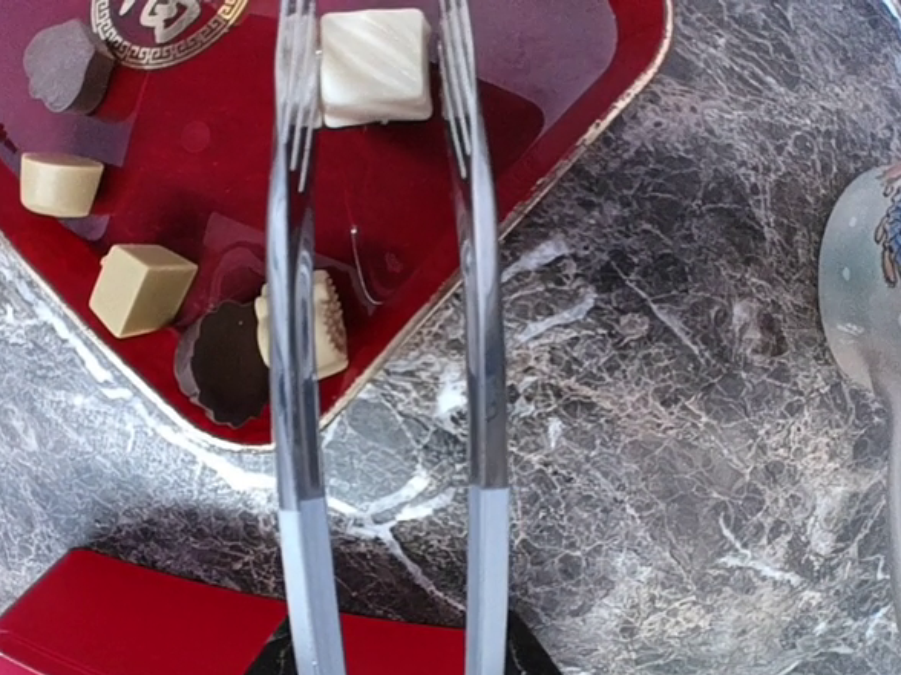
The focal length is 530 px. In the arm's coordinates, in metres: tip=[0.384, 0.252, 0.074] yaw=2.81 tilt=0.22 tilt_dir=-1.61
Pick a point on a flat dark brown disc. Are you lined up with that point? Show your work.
Flat dark brown disc: pixel (227, 365)
Where the gripper would land: (413, 499)
Offset right in the image ≈ -0.042 m
Offset up in the image ≈ 0.046 m
Image right, in the arm's axes = (cos(yaw), sin(yaw)) = (cos(2.81), sin(2.81)) = (-0.946, 0.326)
Image up, in the arm's axes = (-sin(yaw), cos(yaw)) = (-0.326, -0.946)
Move = offset right × image right + offset up × image up = -0.042 × (-0.946, 0.326) + 0.046 × (-0.326, -0.946) = (0.025, -0.057) m
Target = tip + move = (0.384, 0.252) + (0.025, -0.057) = (0.409, 0.195) m
Distance to move = √(0.025² + (-0.057)²) = 0.062 m
Lined up (within 0.02 m)? 0.062 ≥ 0.02, so no
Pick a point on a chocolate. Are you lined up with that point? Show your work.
Chocolate: pixel (376, 65)
Where the gripper would land: (413, 499)
Offset right in the image ≈ -0.006 m
Offset up in the image ≈ 0.112 m
Image right, in the arm's axes = (cos(yaw), sin(yaw)) = (cos(2.81), sin(2.81)) = (-0.946, 0.326)
Image up, in the arm's axes = (-sin(yaw), cos(yaw)) = (-0.326, -0.946)
Move = offset right × image right + offset up × image up = -0.006 × (-0.946, 0.326) + 0.112 × (-0.326, -0.946) = (-0.031, -0.108) m
Target = tip + move = (0.384, 0.252) + (-0.031, -0.108) = (0.353, 0.144) m
Distance to move = √((-0.031)² + (-0.108)²) = 0.112 m
Lined up (within 0.02 m)? 0.112 ≥ 0.02, so no
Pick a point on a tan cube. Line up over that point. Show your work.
Tan cube: pixel (143, 288)
Where the gripper would land: (413, 499)
Offset right in the image ≈ -0.062 m
Offset up in the image ≈ 0.064 m
Image right, in the arm's axes = (cos(yaw), sin(yaw)) = (cos(2.81), sin(2.81)) = (-0.946, 0.326)
Image up, in the arm's axes = (-sin(yaw), cos(yaw)) = (-0.326, -0.946)
Move = offset right × image right + offset up × image up = -0.062 × (-0.946, 0.326) + 0.064 × (-0.326, -0.946) = (0.038, -0.081) m
Target = tip + move = (0.384, 0.252) + (0.038, -0.081) = (0.422, 0.171) m
Distance to move = √(0.038² + (-0.081)²) = 0.089 m
Lined up to begin with (within 0.02 m)? 0.089 ≥ 0.02, so no
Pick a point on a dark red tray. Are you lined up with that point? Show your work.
Dark red tray: pixel (567, 92)
Where the gripper would land: (413, 499)
Offset right in the image ≈ 0.041 m
Offset up in the image ≈ 0.112 m
Image right, in the arm's axes = (cos(yaw), sin(yaw)) = (cos(2.81), sin(2.81)) = (-0.946, 0.326)
Image up, in the arm's axes = (-sin(yaw), cos(yaw)) = (-0.326, -0.946)
Move = offset right × image right + offset up × image up = 0.041 × (-0.946, 0.326) + 0.112 × (-0.326, -0.946) = (-0.075, -0.093) m
Target = tip + move = (0.384, 0.252) + (-0.075, -0.093) = (0.309, 0.159) m
Distance to move = √((-0.075)² + (-0.093)²) = 0.119 m
Lined up (within 0.02 m)? 0.119 ≥ 0.02, so no
